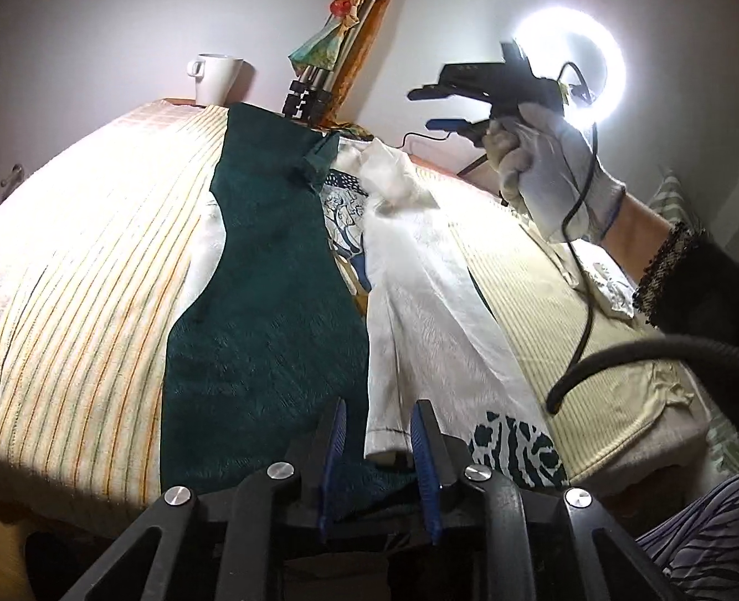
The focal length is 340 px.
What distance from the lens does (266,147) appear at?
1.263ft

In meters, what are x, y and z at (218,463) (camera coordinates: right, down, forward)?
(-0.064, 0.068, 0.122)

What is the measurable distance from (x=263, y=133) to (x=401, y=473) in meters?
0.436

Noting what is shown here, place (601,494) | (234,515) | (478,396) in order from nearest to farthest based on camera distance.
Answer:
(234,515), (478,396), (601,494)

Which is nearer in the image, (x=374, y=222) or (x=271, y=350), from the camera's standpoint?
(x=271, y=350)

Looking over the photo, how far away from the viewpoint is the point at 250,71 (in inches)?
20.04

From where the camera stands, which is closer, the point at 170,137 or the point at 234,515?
the point at 234,515

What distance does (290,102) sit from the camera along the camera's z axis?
0.522 metres

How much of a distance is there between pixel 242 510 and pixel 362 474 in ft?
0.320

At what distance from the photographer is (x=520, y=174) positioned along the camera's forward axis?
270 mm

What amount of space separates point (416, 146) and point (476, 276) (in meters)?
0.431

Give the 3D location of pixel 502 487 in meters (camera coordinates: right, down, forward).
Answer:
(0.031, 0.043, 0.067)

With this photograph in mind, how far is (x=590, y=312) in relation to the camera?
1.437ft

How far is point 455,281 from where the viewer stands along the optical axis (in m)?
0.297

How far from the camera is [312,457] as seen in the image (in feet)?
0.270

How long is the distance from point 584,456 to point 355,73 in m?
0.635

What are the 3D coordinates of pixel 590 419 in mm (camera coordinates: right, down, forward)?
(206, 108, 254)

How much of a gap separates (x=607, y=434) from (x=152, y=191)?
0.478 m

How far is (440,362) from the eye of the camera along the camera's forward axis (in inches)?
8.25

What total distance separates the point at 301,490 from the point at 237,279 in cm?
15.9

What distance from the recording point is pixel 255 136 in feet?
1.307

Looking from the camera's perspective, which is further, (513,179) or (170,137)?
(170,137)

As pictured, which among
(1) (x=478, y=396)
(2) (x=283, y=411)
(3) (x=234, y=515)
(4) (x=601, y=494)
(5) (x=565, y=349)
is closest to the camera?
(3) (x=234, y=515)
